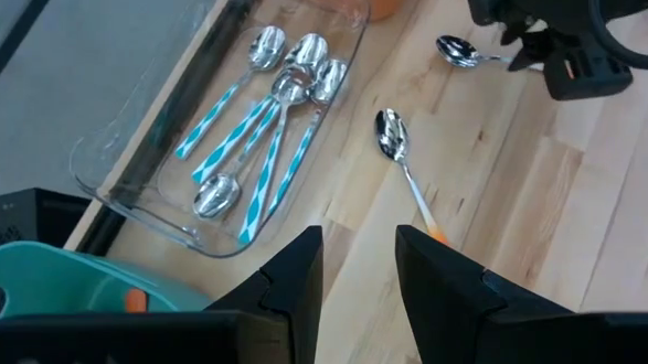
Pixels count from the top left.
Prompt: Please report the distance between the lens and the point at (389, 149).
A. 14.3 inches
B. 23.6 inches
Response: A

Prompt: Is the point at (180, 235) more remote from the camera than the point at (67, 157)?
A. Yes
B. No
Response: B

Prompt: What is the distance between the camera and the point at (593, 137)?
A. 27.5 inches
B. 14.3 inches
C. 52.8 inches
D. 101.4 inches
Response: B

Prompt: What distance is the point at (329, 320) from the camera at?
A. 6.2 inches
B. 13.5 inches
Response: B

